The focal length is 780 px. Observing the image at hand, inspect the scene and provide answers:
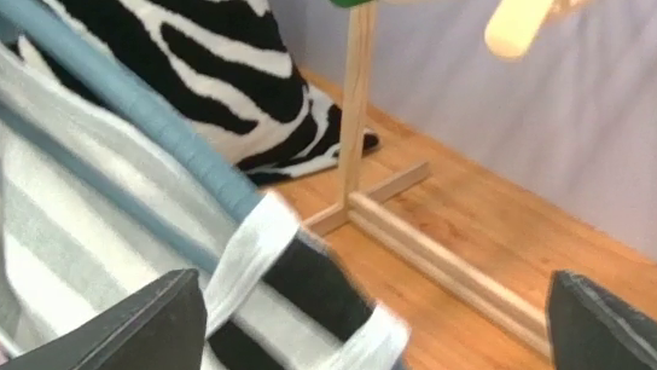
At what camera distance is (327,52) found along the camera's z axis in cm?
114.1

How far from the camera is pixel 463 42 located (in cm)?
95.6

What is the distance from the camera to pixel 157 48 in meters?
0.84

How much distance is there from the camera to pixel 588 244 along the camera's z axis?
35.14 inches

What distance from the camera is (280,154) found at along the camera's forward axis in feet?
3.12

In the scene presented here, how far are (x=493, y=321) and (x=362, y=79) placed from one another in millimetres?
279

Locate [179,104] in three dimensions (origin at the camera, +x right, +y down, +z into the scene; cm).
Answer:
(-15.7, -8.5, 84.4)

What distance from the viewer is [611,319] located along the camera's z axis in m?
0.11

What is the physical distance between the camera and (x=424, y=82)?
1.03 m

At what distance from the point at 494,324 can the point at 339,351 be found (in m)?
0.58

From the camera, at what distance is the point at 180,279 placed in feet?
0.45

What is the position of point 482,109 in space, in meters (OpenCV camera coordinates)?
(0.196, -0.095, 0.973)

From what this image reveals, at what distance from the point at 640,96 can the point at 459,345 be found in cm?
32.8

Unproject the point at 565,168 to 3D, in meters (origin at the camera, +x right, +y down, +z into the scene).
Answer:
(0.286, -0.019, 0.917)

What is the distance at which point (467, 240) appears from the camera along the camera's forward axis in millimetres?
891
